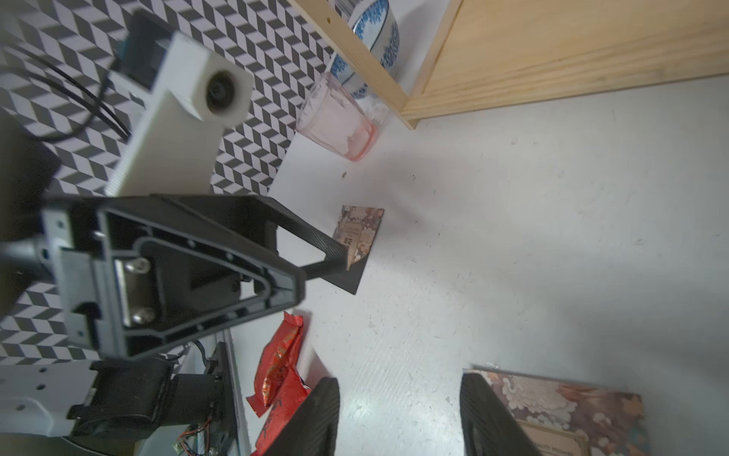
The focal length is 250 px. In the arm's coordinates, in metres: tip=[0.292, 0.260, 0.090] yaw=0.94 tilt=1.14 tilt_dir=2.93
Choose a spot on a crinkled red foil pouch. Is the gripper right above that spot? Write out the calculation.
Crinkled red foil pouch: pixel (279, 357)
Going straight down, the gripper lands at: (473, 387)
Offset right in the image ≈ -0.191 m
Offset up in the image ≈ 0.025 m
Image right, in the arm's axes = (cos(yaw), sin(yaw)) = (cos(0.94), sin(0.94)) = (0.590, 0.808)
Image up, in the arm's axes = (-sin(yaw), cos(yaw)) = (-0.808, 0.590)
Move = offset right × image right + offset up × image up = -0.191 × (0.590, 0.808) + 0.025 × (-0.808, 0.590) = (-0.133, -0.140) m
Goal = tip + move = (0.292, 0.260) + (-0.133, -0.140) = (0.159, 0.120) m
Distance to move = √((-0.133)² + (-0.140)²) = 0.193 m
Lined up (within 0.02 m)? 0.193 ≥ 0.02, so no
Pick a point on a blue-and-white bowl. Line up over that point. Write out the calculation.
Blue-and-white bowl: pixel (383, 27)
Going straight down, the gripper lands at: (473, 387)
Offset right in the image ≈ -0.016 m
Offset up in the image ≈ 0.312 m
Image right, in the arm's axes = (cos(yaw), sin(yaw)) = (cos(0.94), sin(0.94)) = (0.590, 0.808)
Image up, in the arm's axes = (-sin(yaw), cos(yaw)) = (-0.808, 0.590)
Move = offset right × image right + offset up × image up = -0.016 × (0.590, 0.808) + 0.312 × (-0.808, 0.590) = (-0.262, 0.171) m
Goal = tip + move = (0.292, 0.260) + (-0.262, 0.171) = (0.030, 0.431) m
Distance to move = √((-0.262)² + 0.171²) = 0.313 m
Lined up to begin with (within 0.02 m)? 0.313 ≥ 0.02, so no
